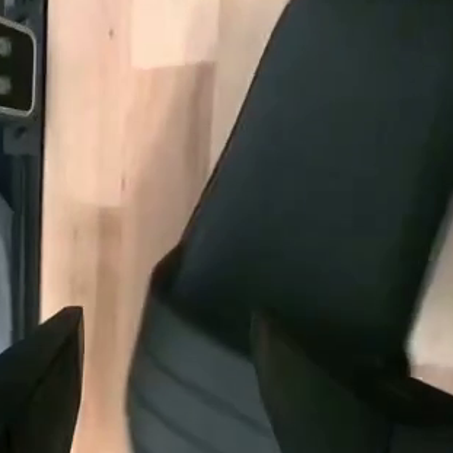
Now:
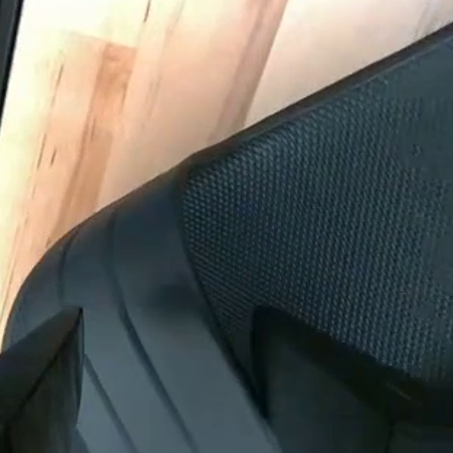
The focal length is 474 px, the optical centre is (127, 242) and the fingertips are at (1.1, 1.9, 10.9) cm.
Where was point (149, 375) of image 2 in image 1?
[166, 429]
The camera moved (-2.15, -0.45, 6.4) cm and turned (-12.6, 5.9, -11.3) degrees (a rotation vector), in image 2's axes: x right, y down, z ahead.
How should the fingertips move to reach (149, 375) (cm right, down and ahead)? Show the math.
In image 1: (166, 429)
Lens distortion: small
Corrected for the turn = (166, 429) rotated by (12.6, -5.9, 11.3) degrees = (91, 316)
Disparity in y = 316 - 375 = -59 px
Pixels from centre = 316 - 242 = 74 px
Depth = (focal length * move down - pixels from centre * move ahead) / disparity = (474 * (-0.45) - 74 * 6.4) / (-59) = (-213.3 - 473.6) / (-59) = -686.9 / (-59) = 11.6 cm
Right of the camera = (x - centre x) * depth / focal length = (149 - 127) * 11.6 / 474 = 0.5 cm
Down from the camera = (y - centre y) * depth / focal length = (375 - 242) * 11.6 / 474 = 3.3 cm
Offset = (right, down, depth) - fingertips = (0.5, 3.3, 11.6) - (1.1, 1.9, 10.9) = (-0.6, 1.4, 0.7) cm
Would the fingertips close on that exact spot? maybe
